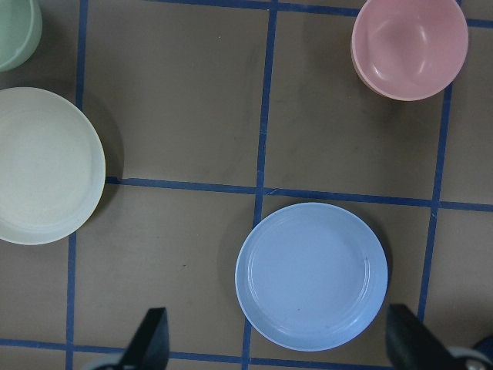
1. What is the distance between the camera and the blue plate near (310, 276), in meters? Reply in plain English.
The blue plate near (310, 276) lies at roughly 0.49 meters from the camera.
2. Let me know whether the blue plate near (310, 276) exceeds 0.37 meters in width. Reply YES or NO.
NO
